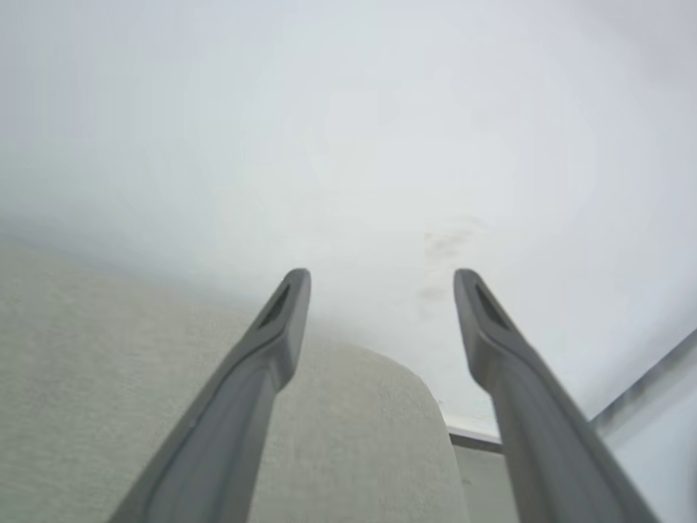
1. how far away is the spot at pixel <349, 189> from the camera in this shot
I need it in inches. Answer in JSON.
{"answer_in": 20.1}
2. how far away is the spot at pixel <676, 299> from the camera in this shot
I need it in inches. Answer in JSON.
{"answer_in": 23.4}
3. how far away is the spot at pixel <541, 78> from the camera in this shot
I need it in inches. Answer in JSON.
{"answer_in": 16.8}
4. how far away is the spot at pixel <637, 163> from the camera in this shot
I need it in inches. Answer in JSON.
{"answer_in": 18.7}
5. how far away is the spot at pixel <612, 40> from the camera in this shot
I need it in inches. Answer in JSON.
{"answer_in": 15.7}
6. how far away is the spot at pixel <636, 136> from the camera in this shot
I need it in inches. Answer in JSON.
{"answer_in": 17.9}
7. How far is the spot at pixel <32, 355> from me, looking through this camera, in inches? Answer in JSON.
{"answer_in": 11.6}
